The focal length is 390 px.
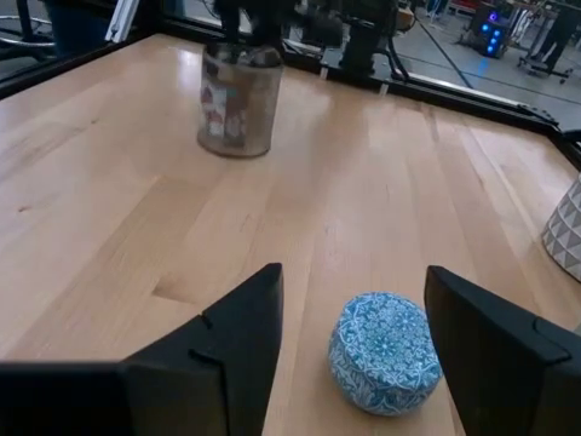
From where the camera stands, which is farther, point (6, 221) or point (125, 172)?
point (125, 172)

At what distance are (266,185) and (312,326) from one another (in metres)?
0.159

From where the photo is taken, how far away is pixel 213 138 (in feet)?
1.306

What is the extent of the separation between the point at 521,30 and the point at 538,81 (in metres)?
0.820

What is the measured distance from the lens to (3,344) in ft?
0.692

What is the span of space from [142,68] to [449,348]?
1.857ft

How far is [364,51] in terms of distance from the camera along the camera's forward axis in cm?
65.0

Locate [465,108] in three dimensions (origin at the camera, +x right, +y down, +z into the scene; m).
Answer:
(0.312, -0.195, 0.676)

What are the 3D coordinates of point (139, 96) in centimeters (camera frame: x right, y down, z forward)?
(-17.6, -14.3, 47.4)

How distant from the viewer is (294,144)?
450 millimetres

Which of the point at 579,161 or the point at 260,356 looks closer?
the point at 260,356

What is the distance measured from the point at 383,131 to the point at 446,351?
478 millimetres

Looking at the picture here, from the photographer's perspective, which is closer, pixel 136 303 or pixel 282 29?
pixel 136 303

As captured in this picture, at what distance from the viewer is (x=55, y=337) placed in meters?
0.219

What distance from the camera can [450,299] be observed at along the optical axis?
8.7 cm

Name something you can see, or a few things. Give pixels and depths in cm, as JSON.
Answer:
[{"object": "blue candle", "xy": [384, 351], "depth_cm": 20.2}]

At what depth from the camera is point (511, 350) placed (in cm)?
6.4

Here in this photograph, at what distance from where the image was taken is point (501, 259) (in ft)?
1.142
